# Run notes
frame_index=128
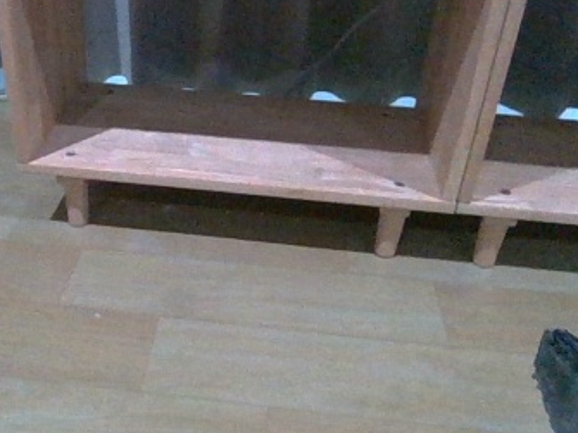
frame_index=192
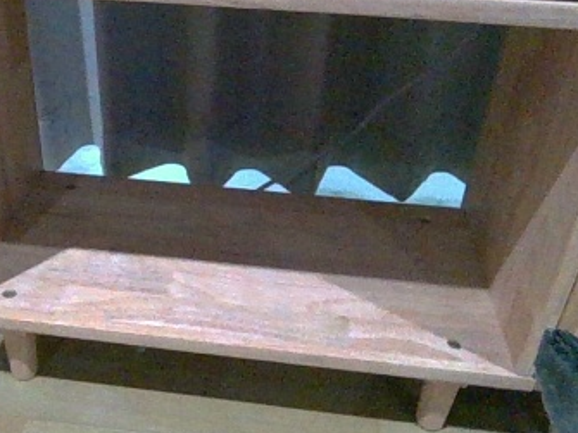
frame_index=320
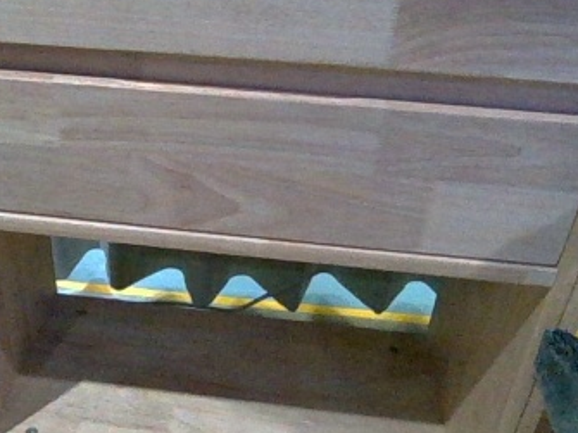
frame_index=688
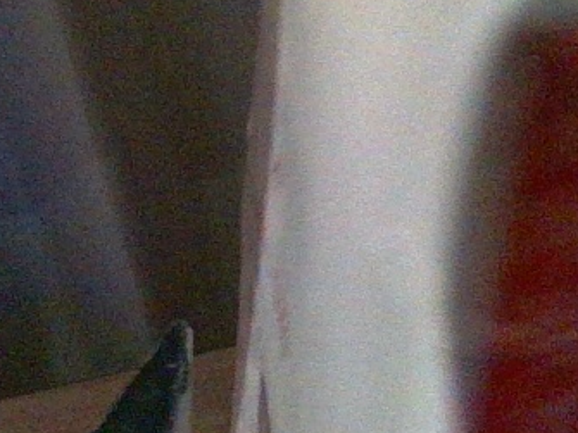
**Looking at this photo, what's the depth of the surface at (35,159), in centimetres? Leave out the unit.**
39.6

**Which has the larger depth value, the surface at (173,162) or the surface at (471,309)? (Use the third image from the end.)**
surface at (173,162)

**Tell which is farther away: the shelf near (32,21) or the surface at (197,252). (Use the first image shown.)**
surface at (197,252)

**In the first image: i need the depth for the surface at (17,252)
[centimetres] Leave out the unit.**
94.3

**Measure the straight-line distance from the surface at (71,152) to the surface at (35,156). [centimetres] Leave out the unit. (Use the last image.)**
2.2

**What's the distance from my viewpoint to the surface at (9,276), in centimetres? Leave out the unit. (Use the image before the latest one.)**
81.1

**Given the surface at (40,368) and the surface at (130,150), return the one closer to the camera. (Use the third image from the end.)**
surface at (40,368)

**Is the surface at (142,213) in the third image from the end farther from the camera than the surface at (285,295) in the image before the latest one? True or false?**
False

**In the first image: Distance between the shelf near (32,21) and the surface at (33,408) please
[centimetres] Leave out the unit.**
48.2

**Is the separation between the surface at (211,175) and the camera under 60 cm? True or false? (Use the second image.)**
False

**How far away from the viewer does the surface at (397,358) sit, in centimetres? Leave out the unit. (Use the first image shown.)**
85.0

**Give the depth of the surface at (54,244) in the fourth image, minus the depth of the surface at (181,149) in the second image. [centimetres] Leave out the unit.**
-52.8

